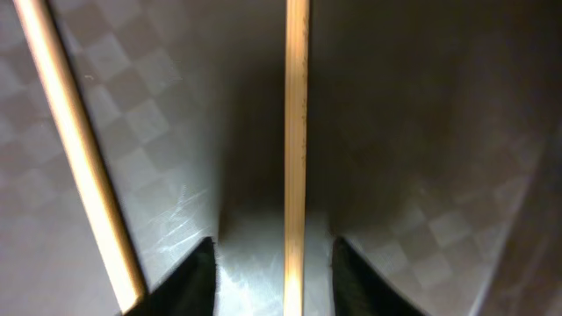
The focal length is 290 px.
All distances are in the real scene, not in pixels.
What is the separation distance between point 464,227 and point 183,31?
124mm

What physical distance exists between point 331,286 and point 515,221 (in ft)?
0.273

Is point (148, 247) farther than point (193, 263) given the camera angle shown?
Yes

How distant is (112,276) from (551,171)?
167 millimetres

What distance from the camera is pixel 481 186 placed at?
4.07 inches

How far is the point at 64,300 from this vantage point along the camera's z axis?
4.47 inches

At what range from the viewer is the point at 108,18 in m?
0.097

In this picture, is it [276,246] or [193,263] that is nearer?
[193,263]

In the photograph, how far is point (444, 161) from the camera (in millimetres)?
102

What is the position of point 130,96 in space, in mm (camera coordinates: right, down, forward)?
(-53, -21, 101)

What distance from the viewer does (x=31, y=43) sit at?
98 mm

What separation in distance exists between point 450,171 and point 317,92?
56mm

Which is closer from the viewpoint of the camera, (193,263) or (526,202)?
(193,263)

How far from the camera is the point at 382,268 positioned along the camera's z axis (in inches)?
4.30

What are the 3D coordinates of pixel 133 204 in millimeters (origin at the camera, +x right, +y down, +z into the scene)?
(-54, 18, 107)

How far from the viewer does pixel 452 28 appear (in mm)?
96

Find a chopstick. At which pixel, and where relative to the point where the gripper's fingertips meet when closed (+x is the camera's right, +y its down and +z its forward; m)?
[295,132], offset (0.006, -0.043, 0.004)

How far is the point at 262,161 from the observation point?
0.104 m
